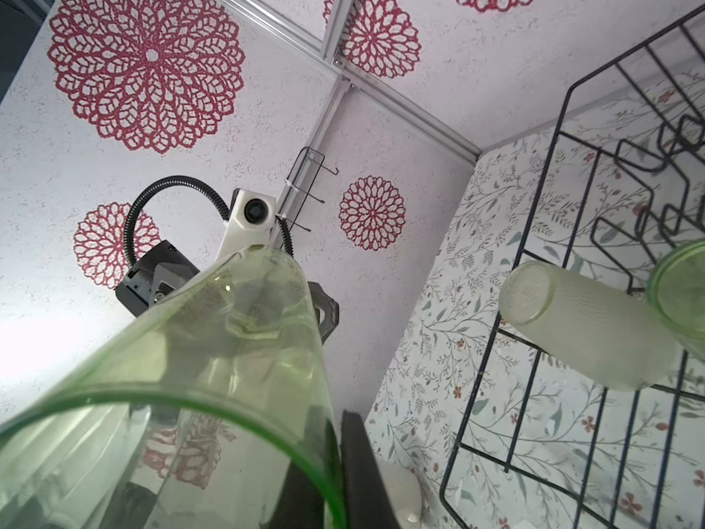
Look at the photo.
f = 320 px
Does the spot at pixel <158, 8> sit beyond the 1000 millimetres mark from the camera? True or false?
false
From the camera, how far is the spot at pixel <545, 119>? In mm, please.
I'd say 614 millimetres.
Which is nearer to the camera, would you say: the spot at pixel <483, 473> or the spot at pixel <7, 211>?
I'd say the spot at pixel <483, 473>.
